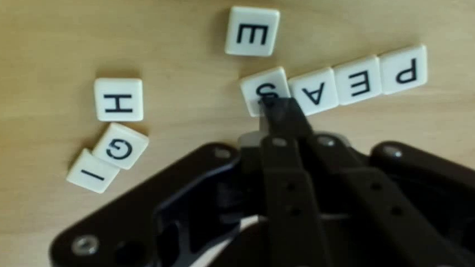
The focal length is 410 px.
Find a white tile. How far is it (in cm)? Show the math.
Position in the image: (404, 63)
Edges: (381, 75), (427, 63)
Span in the image = sqrt((427 - 381)^2 + (75 - 63)^2) = 48 px
True span ≈ 1.9 cm
Depth = focal length * true span / span in the image = 410 * 1.9 / 48 = 16.2 cm
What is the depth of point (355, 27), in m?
0.161
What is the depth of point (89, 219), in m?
0.093
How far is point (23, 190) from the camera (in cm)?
19.0
